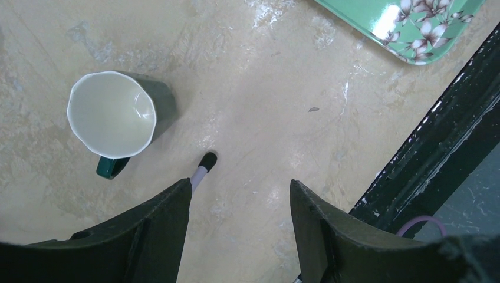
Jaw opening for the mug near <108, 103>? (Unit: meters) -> Close to 0.092 m.
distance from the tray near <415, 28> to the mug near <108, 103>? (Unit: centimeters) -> Approximately 37.7 cm.
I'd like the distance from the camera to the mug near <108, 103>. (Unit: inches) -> 9.6 in from the camera.
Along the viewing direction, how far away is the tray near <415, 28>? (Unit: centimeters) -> Somewhere near 32.5 cm.
